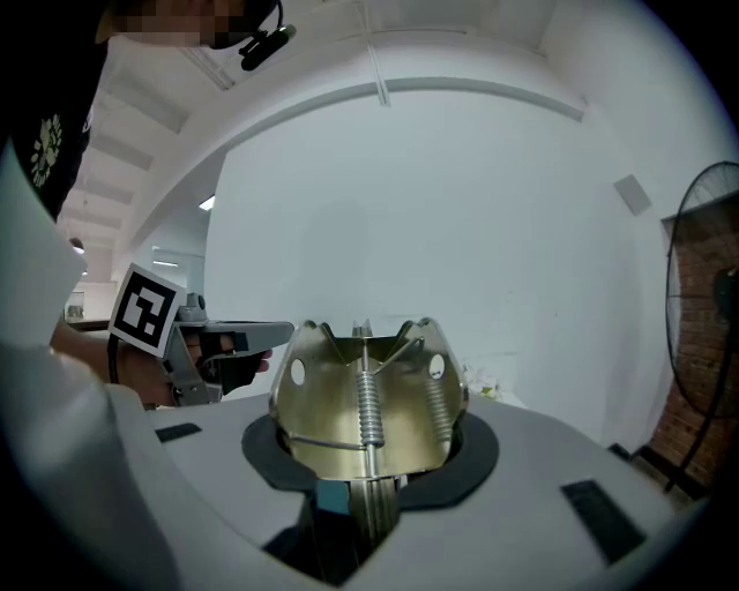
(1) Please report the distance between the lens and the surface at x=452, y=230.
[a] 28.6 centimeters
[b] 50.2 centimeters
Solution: b
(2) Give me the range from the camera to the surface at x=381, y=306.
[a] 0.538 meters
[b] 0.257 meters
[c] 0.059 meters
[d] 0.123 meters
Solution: a
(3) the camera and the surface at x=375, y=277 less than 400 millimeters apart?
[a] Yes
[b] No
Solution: b
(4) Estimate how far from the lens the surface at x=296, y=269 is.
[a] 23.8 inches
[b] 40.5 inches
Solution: a
